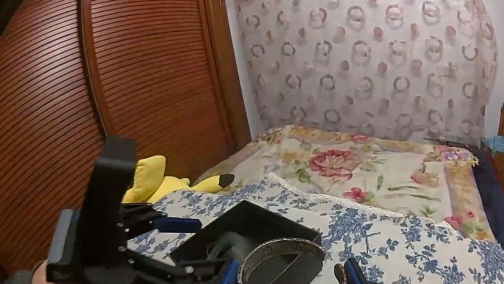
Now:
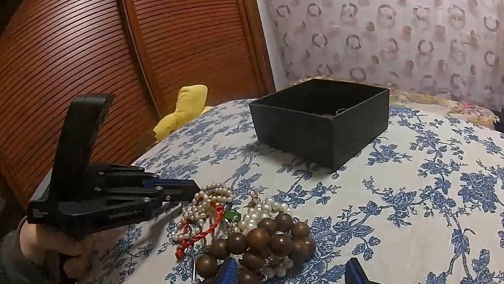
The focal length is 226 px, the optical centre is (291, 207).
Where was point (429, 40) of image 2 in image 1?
[405, 76]
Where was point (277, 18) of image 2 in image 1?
[252, 57]
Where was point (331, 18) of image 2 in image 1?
[305, 58]
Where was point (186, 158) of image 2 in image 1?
hidden
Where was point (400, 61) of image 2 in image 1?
[375, 100]
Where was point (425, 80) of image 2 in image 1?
[401, 119]
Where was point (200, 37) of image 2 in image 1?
[164, 90]
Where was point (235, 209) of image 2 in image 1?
out of view
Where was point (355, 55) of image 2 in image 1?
[329, 95]
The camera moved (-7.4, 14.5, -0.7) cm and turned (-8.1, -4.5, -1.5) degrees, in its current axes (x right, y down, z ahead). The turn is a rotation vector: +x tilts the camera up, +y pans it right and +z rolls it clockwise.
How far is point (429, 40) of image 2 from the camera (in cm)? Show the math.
Same point in image 1: (405, 76)
Lens distortion: too large to triangulate
Depth by eye ≈ 120.7 cm
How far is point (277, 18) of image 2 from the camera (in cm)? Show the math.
Same point in image 1: (252, 57)
Lens distortion: too large to triangulate
Depth by eye ≈ 163.6 cm
